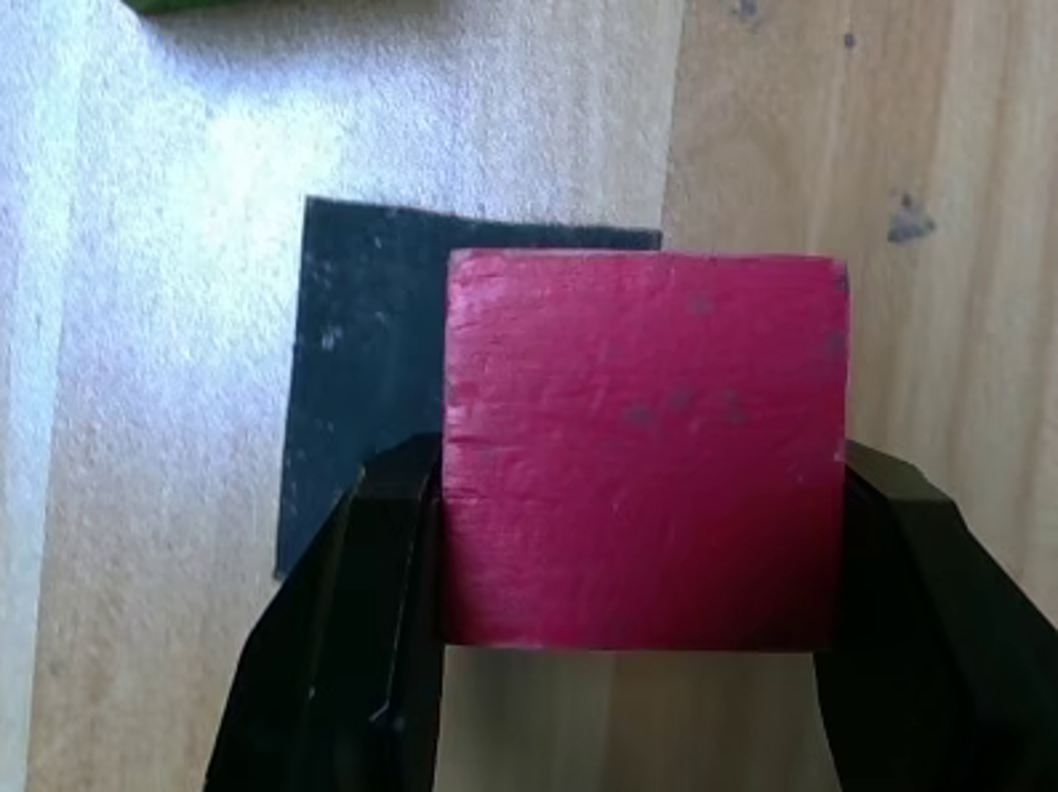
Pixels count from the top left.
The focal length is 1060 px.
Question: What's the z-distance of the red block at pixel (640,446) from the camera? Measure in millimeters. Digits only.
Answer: 103

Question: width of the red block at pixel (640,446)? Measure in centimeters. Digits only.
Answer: 3.9

